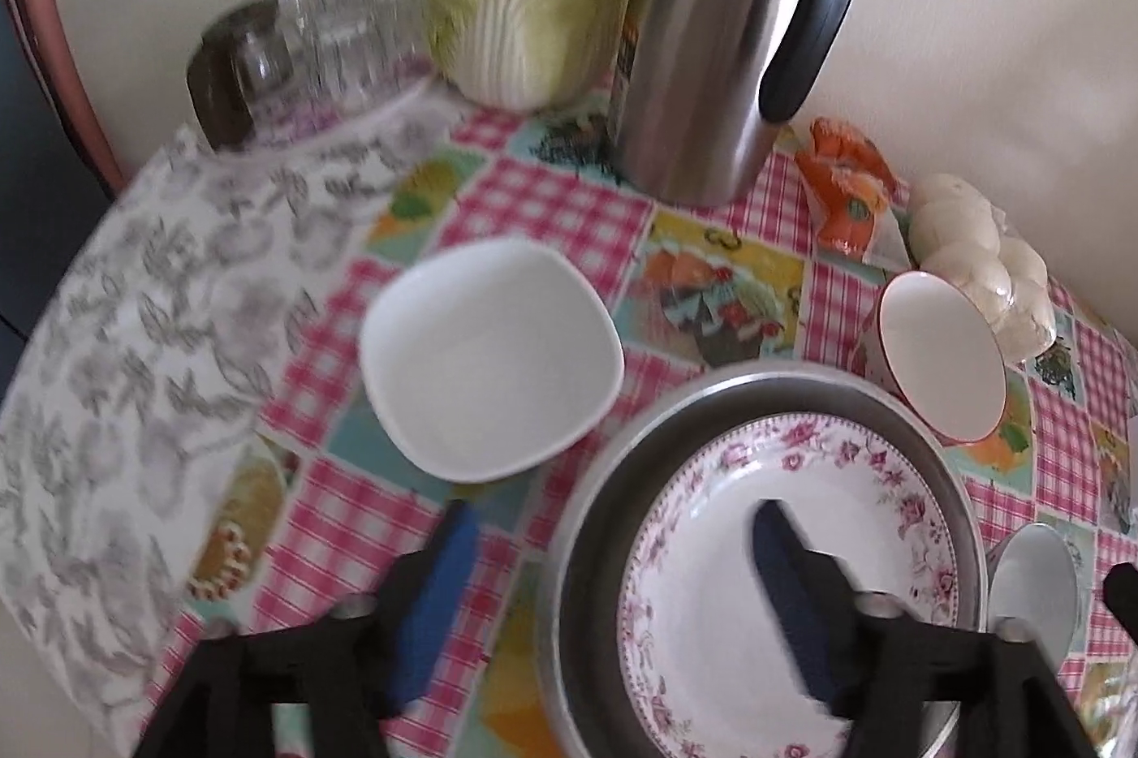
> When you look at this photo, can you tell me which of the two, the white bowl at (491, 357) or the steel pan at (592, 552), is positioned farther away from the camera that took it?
the white bowl
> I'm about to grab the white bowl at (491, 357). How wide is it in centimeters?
roughly 11.1 cm
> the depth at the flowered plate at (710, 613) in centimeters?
roughly 20.6 cm
